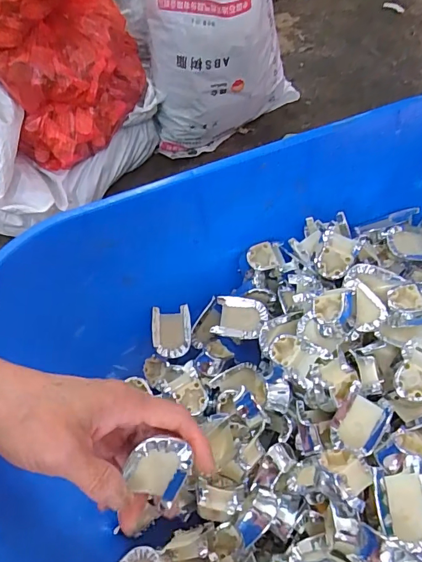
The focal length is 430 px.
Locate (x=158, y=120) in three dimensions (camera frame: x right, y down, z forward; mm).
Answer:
(-148, -458, 1216)

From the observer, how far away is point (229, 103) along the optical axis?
1.206m

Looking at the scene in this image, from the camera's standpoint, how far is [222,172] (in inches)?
15.89

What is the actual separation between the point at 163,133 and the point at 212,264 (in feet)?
2.955

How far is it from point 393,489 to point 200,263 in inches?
10.48

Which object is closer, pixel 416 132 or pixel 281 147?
pixel 281 147

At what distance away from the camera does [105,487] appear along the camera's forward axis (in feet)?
0.781

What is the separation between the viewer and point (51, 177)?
109.6 cm

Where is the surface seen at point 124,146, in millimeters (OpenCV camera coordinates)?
(-239, -373, 1182)

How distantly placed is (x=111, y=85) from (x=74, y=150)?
184 mm

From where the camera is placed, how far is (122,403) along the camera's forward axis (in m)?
0.246

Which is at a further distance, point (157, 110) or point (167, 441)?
point (157, 110)

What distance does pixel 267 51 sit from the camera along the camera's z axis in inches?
46.66

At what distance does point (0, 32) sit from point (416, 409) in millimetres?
1010

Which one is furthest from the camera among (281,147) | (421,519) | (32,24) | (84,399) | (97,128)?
(97,128)

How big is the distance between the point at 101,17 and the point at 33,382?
103.5cm

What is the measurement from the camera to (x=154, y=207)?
0.405m

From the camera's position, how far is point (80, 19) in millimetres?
1002

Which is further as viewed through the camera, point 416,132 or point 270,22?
point 270,22

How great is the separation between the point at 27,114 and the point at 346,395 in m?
0.973

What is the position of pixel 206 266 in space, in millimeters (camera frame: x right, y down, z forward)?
(-5, -16, 457)

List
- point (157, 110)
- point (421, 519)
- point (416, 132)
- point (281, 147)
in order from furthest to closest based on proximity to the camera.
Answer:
point (157, 110) → point (416, 132) → point (281, 147) → point (421, 519)

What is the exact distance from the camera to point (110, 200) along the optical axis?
0.384 m
